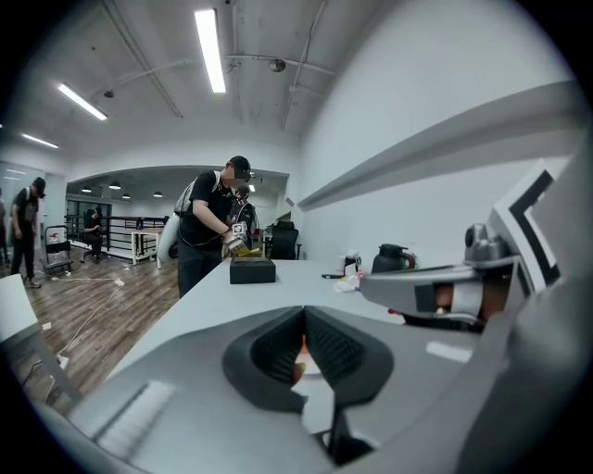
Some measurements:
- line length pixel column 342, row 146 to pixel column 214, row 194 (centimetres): 115.1
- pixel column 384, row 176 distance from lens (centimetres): 84.9
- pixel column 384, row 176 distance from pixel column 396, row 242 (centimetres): 47.2
